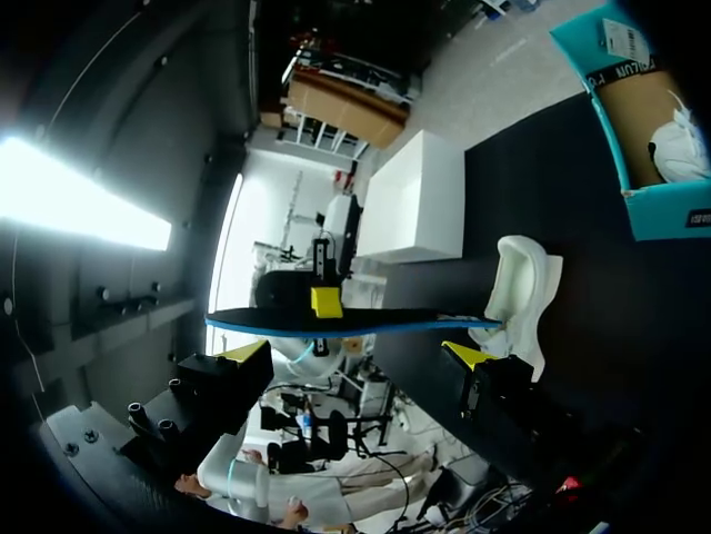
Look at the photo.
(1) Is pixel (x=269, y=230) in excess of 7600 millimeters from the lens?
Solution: No
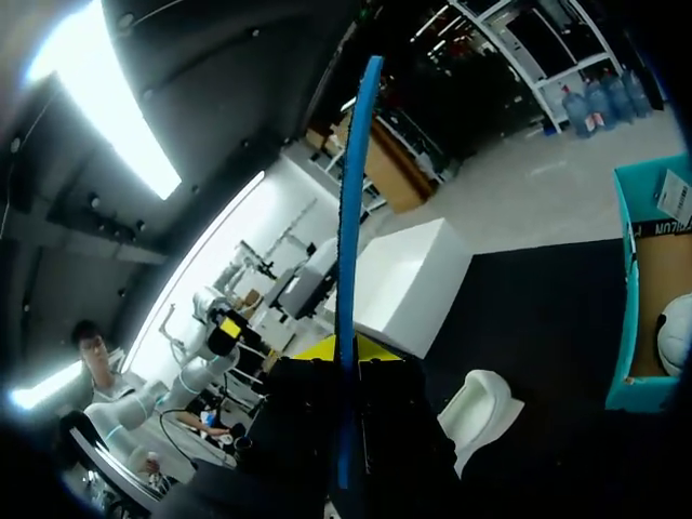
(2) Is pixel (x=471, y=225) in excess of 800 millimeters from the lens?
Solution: Yes
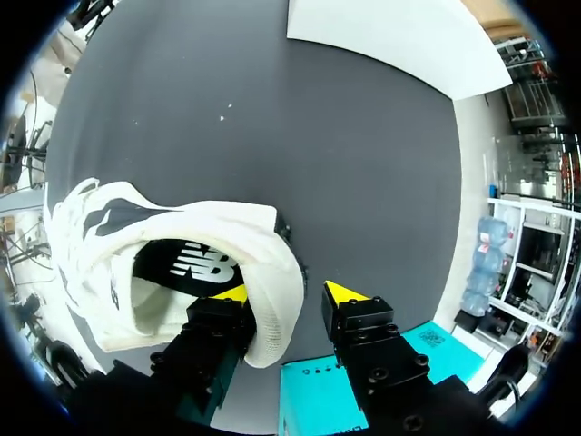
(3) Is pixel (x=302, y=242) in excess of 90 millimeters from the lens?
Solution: Yes
